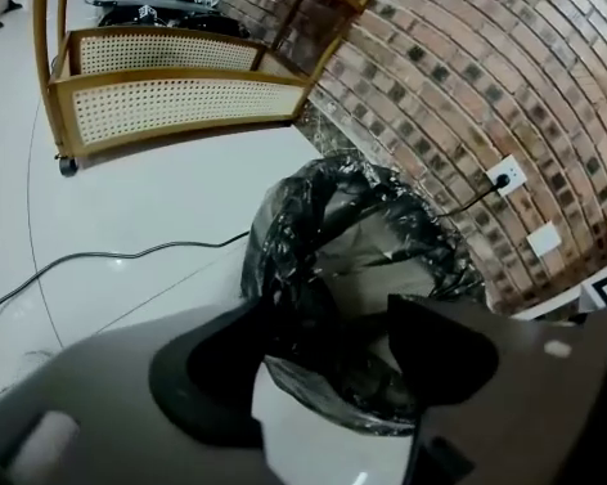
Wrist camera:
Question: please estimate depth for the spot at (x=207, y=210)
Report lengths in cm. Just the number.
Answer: 37.4

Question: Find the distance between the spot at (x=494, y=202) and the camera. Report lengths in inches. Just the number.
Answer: 15.5

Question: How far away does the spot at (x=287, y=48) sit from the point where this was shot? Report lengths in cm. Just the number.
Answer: 51.0

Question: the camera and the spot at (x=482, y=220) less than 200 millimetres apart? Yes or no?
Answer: No.

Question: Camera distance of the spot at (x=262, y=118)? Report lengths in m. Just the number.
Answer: 0.504

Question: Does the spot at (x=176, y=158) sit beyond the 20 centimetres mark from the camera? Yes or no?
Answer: Yes.

